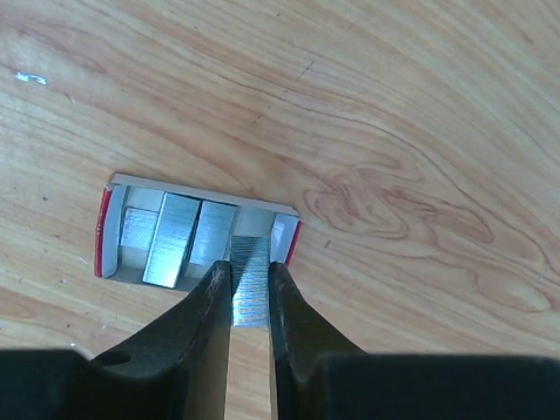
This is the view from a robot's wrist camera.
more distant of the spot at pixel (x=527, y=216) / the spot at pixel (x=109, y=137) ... The spot at pixel (x=527, y=216)
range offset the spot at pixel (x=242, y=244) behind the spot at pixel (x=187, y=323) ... 6 cm
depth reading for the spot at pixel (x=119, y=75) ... 14 cm
